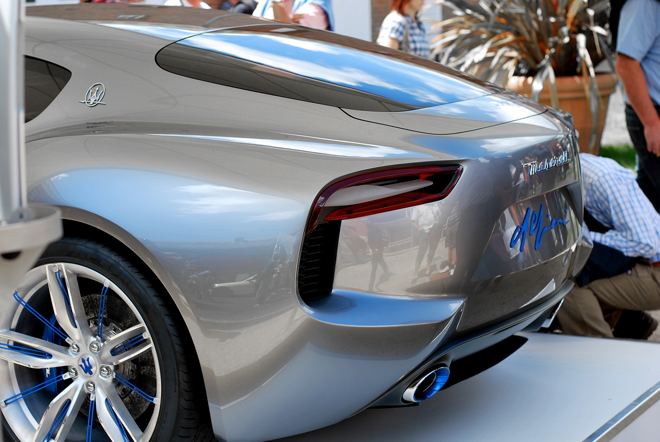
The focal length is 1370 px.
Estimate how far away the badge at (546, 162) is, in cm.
378.9
